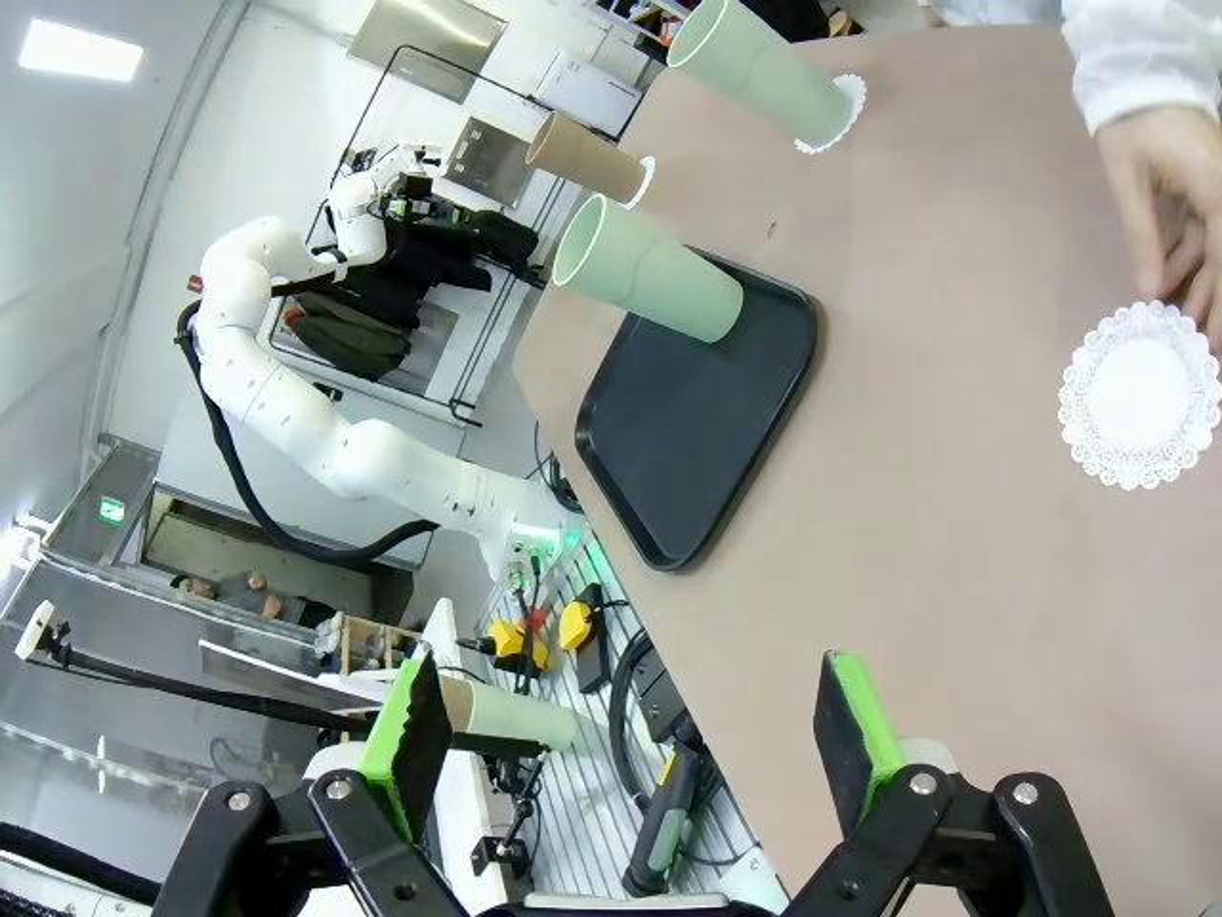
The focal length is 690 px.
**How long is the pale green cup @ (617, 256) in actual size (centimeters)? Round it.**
17

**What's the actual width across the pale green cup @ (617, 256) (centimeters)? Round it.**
7

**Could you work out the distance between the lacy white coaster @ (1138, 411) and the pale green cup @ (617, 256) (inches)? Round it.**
16

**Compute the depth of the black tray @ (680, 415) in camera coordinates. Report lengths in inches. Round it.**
26

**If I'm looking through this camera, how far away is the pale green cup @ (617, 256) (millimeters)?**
542

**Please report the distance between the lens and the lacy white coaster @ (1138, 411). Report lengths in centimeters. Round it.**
27

